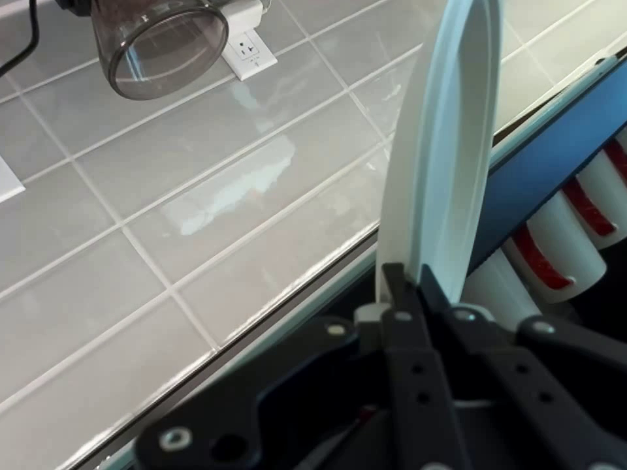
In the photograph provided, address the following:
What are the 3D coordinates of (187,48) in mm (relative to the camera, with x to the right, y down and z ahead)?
(-133, -196, 507)

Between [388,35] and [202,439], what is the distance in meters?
0.85

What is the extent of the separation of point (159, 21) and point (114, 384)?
401 mm

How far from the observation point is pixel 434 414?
0.08 metres

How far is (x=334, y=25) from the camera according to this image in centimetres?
79.8

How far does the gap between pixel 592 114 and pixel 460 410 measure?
1.469ft

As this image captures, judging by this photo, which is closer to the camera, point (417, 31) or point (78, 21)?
point (78, 21)

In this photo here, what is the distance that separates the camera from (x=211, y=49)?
1.740 ft

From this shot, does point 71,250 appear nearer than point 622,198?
No

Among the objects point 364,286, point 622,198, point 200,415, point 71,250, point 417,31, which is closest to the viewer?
point 200,415

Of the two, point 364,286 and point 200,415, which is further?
point 364,286

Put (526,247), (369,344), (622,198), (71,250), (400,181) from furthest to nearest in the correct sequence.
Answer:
(71,250) → (622,198) → (526,247) → (400,181) → (369,344)

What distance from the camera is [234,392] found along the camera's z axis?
9.6cm

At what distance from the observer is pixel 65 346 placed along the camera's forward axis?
559 mm

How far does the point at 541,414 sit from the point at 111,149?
0.64m

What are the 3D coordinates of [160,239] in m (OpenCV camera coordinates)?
(-0.198, 0.006, 0.623)

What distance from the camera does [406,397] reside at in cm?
8.8

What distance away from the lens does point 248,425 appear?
0.09 meters

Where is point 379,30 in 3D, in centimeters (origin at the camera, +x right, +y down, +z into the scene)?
(11.3, -35.3, 82.7)

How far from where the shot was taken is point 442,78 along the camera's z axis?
15.1 centimetres

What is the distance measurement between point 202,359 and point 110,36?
378 mm

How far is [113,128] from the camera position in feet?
2.10

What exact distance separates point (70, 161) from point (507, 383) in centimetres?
63.4
